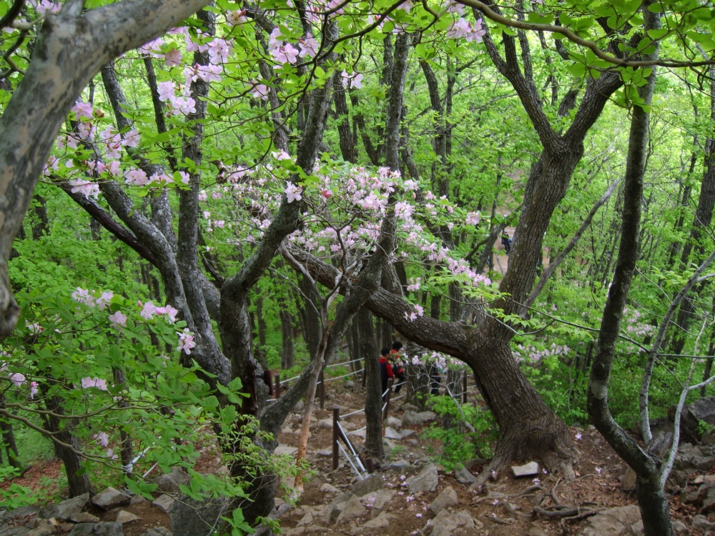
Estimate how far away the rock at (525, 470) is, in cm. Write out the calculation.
Endpoints: (512, 473), (539, 466)
Actual size ≈ 31.9 cm
Size in the image = √((539 − 512)² + (473 − 466)²) = 28 px
Focal length ≈ 520 px
Distance from the camera = focal length × actual size ÷ size in the image = 520 × 31.9 ÷ 28 = 592.4 cm
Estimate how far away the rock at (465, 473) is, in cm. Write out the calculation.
Endpoints: (456, 464), (474, 482)
Actual size ≈ 32.7 cm
Size in the image = √((474 − 456)² + (482 − 464)²) = 25 px
Distance from the camera = focal length × actual size ÷ size in the image = 520 × 32.7 ÷ 25 = 680.2 cm
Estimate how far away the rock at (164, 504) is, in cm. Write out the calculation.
Endpoints: (153, 501), (169, 512)
Actual size ≈ 28.9 cm
Size in the image = √((169 − 153)² + (512 − 501)²) = 19 px
Distance from the camera = focal length × actual size ÷ size in the image = 520 × 28.9 ÷ 19 = 790.9 cm
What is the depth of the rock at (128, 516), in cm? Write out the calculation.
Endpoints: (118, 511), (139, 520)
Actual size ≈ 31.6 cm
Size in the image = √((139 − 118)² + (520 − 511)²) = 23 px
Distance from the camera = focal length × actual size ÷ size in the image = 520 × 31.6 ÷ 23 = 714.4 cm
